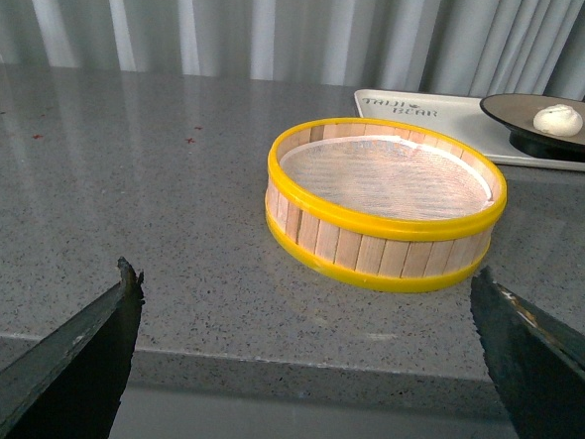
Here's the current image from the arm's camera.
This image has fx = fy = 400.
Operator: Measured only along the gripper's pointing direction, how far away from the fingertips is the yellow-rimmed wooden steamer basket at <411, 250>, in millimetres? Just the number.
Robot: 161
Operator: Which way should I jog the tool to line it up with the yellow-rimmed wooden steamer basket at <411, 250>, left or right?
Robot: right
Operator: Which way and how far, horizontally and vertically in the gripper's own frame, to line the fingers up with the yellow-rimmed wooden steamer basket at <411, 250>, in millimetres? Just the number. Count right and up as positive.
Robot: [99, -105]
